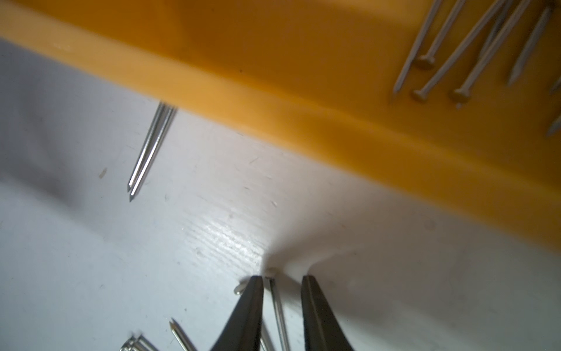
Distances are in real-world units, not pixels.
Distance between point (281, 221) and point (147, 204) please
approx. 7.3 cm

Looking at this photo, what's the depth of point (387, 301)?
approx. 8.9 cm

What depth would a depth sensor at the camera report for point (171, 166)?
approx. 10.0 cm

What's nearer the camera in this picture, point (410, 65) or point (290, 327)?
point (410, 65)

Kindly provide the distance between point (290, 327) and point (410, 65).
approx. 12.1 cm

Give me the range from the camera to point (147, 204).
approx. 10.5 cm

Can you tell how far point (298, 268) is from the camera?
approx. 9.4 cm

